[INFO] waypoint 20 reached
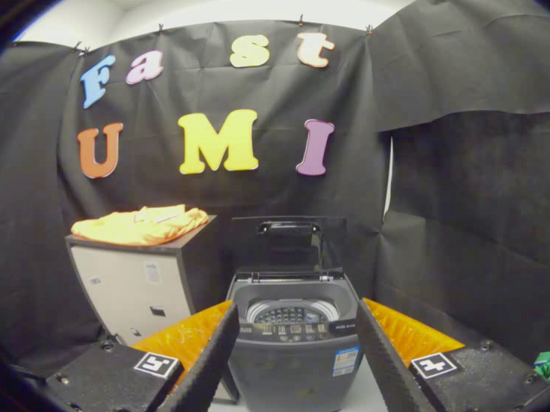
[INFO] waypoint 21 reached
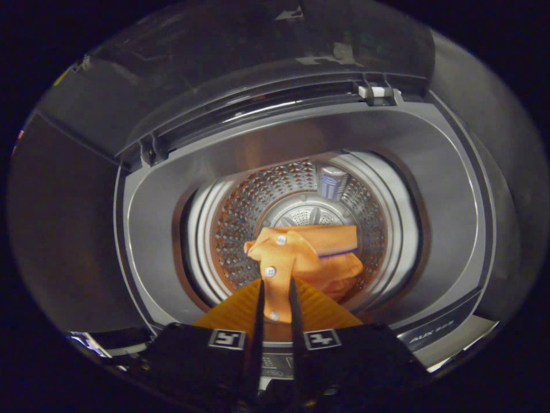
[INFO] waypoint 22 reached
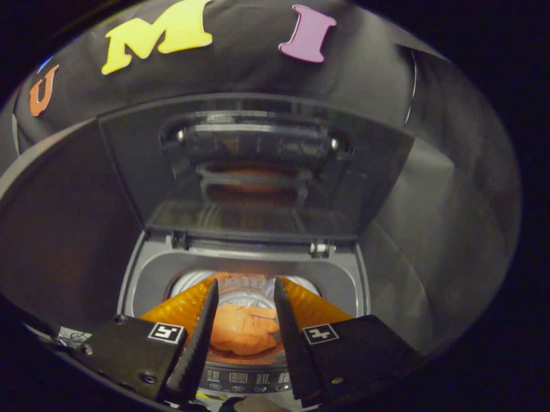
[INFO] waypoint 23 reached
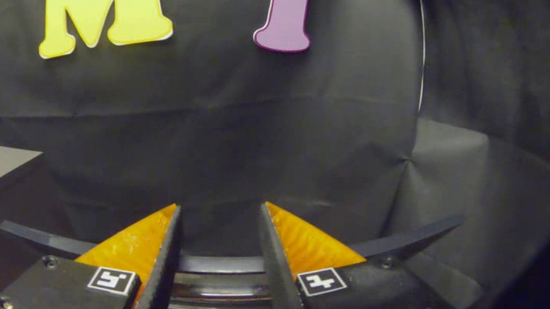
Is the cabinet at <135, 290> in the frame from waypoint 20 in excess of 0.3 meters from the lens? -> yes
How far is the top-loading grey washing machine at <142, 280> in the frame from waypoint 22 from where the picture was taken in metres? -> It's roughly 0.200 meters from the lens.
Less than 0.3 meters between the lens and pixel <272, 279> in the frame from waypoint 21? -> yes
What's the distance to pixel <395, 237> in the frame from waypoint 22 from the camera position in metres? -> About 0.473 meters from the camera.
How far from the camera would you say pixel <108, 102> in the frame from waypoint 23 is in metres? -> Somewhere near 0.438 meters.
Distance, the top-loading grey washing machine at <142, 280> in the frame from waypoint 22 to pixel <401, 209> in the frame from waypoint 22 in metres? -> It comes to 0.637 meters.
